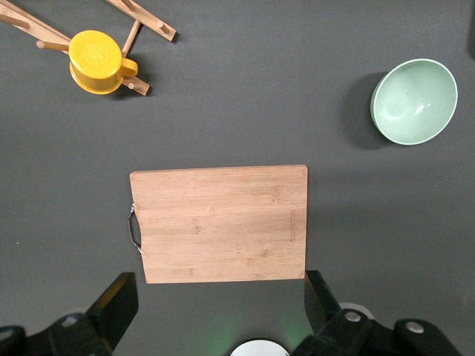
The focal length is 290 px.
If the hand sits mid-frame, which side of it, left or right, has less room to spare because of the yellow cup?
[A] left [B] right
A
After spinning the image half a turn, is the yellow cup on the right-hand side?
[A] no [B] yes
B
